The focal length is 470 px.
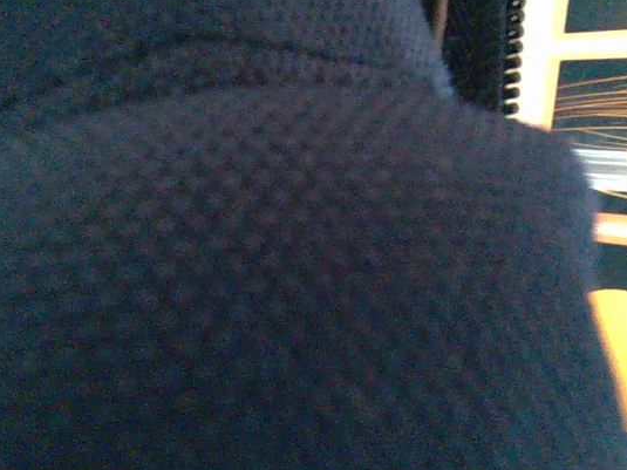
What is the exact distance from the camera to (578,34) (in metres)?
0.449

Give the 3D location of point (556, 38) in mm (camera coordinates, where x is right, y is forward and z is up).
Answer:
(240, 458, 195)

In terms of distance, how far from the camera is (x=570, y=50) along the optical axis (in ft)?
1.547

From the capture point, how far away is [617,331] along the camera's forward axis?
62.1 centimetres

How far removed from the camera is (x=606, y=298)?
25.00 inches

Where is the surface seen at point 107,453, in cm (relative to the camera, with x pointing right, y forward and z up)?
(-1.9, 4.2, -2.0)

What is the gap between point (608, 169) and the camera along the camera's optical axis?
655 millimetres

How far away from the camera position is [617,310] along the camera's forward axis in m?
0.627

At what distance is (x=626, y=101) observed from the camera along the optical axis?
533mm

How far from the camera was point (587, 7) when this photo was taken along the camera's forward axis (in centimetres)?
41.4

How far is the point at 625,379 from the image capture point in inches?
23.80

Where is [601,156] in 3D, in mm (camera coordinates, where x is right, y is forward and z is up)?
(401, 653, 110)
